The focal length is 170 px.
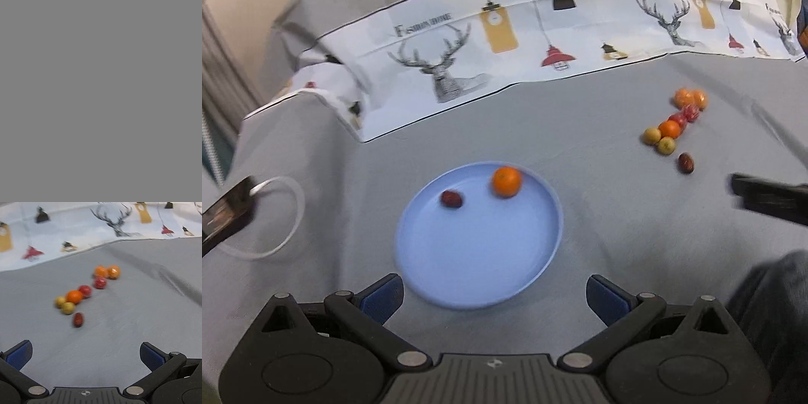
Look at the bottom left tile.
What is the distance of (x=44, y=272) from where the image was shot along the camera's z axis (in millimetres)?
469

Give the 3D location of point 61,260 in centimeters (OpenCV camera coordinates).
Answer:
(-12.7, -13.7, 51.5)

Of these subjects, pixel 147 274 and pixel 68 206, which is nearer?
pixel 147 274

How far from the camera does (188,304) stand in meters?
0.352

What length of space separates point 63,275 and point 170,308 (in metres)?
0.292

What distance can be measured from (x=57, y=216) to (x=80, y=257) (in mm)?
210

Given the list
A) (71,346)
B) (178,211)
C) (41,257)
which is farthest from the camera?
(178,211)

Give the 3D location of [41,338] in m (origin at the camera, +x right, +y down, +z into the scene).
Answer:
(-0.111, 0.068, 0.296)

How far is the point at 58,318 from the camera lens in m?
0.335

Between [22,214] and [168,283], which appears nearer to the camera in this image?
[168,283]

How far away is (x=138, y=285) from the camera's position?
40.7cm

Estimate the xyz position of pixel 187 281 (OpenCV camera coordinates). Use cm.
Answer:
(23.1, -5.7, 39.7)

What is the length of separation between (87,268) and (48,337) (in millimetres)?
250

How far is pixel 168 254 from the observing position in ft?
1.728

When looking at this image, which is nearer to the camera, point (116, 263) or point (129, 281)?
point (129, 281)

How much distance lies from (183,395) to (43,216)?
660 mm

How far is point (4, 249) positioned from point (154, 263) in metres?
0.529

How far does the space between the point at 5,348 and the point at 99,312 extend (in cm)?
20.6

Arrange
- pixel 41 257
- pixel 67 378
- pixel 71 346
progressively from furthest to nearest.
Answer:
pixel 41 257 → pixel 71 346 → pixel 67 378

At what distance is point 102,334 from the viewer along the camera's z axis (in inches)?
11.95

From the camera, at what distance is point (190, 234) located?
70.6 centimetres

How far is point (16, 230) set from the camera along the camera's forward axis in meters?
0.527

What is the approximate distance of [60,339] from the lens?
0.296 metres
